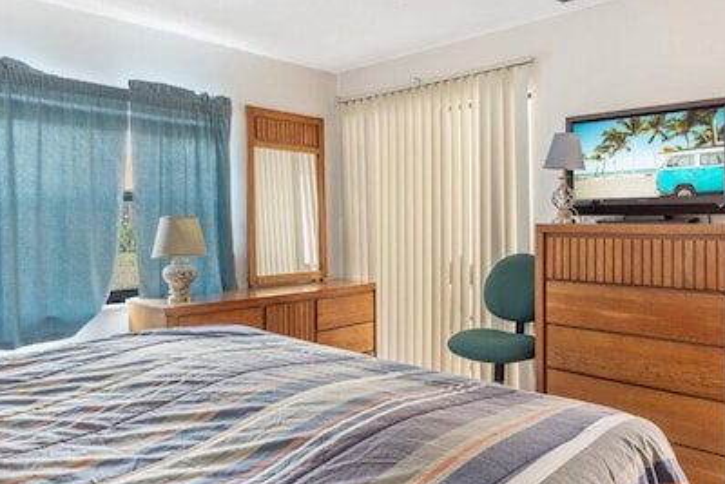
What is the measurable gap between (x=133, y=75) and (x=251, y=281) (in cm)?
150

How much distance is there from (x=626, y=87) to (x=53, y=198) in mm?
3115

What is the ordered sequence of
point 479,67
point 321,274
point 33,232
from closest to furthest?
point 33,232
point 479,67
point 321,274

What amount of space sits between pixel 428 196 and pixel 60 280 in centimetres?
226

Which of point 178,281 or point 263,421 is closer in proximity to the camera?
point 263,421

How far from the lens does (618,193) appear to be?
285 centimetres

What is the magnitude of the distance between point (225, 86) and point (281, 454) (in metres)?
3.20

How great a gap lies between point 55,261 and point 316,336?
1.53 m

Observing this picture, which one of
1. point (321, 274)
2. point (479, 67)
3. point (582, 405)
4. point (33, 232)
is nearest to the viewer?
point (582, 405)

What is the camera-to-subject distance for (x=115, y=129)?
3.31 m

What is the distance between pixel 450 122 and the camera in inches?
147

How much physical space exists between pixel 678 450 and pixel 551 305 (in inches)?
31.8

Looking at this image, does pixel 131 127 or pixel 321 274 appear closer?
pixel 131 127

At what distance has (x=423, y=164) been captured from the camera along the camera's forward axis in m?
3.89

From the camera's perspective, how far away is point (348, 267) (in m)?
4.50

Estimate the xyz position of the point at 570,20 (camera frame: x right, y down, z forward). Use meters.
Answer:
(1.20, -1.28, 3.14)

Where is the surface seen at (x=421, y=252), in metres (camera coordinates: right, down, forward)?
(0.42, 0.07, 3.93)

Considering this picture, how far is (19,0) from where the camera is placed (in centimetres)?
299

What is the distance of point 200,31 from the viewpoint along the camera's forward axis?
3.57m

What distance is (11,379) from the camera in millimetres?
1690

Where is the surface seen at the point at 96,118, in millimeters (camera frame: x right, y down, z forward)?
(-1482, -696, 3232)

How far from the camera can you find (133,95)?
3.36 meters
